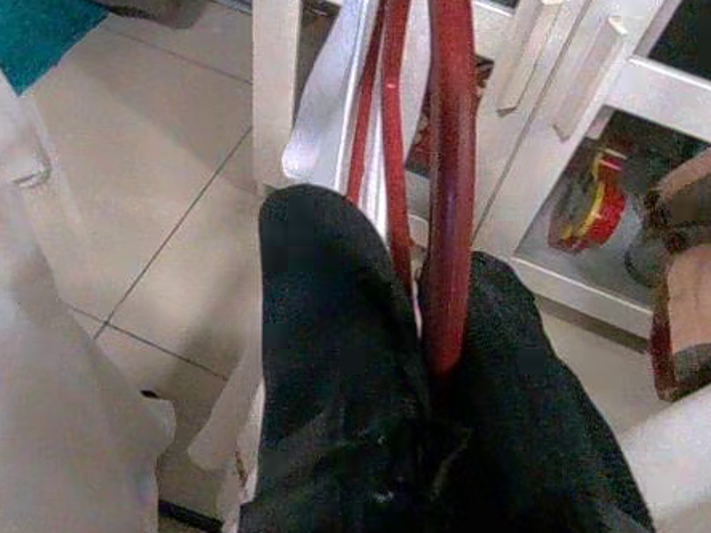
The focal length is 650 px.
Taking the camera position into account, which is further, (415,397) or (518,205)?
(518,205)

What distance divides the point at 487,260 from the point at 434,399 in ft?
0.072

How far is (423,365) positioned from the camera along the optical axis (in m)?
0.070

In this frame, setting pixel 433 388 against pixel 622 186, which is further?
pixel 622 186

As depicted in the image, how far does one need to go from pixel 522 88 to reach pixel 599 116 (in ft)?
0.392

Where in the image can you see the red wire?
[449, 159]

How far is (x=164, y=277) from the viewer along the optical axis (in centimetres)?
99.2

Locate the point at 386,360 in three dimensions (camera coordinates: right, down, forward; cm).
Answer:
(0.3, 0.9, 6.6)

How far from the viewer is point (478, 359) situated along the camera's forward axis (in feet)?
0.227

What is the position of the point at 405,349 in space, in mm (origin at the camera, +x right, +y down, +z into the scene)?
(5, 8, 68)

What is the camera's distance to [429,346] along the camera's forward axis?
7.1cm

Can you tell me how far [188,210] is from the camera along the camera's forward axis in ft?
3.483

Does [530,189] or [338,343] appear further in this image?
[530,189]

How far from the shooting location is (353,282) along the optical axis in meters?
0.073

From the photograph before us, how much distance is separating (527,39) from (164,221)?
25.14 inches

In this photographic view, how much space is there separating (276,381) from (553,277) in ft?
3.186

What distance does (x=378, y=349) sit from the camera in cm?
6.7

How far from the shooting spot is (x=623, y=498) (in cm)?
6.3
